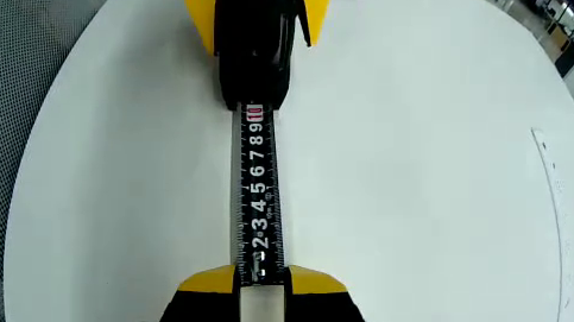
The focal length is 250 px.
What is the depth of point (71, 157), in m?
0.148
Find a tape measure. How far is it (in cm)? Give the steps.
Location: (258, 235)
Edges: (240, 195), (278, 195)
Span in pixels = 278 − 240 = 38 px
True span ≈ 2.0 cm
Depth = focal length × true span ÷ span in pixels = 250 × 2.0 ÷ 38 = 13.2 cm
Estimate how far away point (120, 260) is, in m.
0.121
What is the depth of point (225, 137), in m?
0.161
